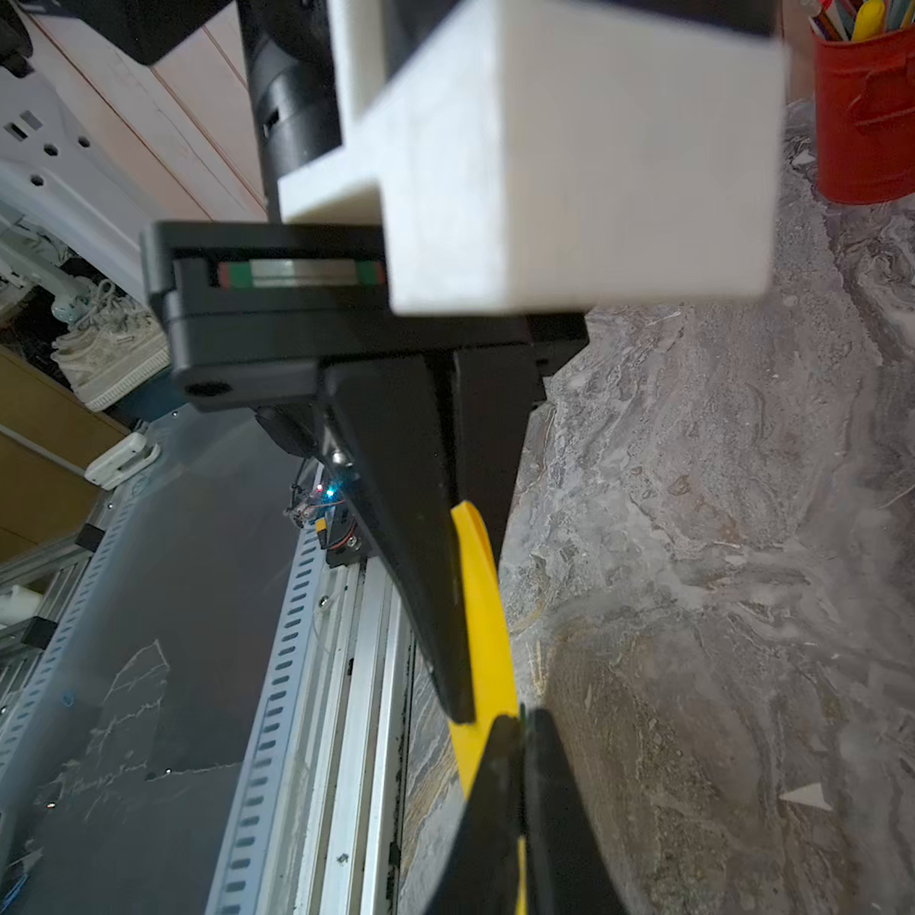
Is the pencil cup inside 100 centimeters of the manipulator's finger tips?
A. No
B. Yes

B. Yes

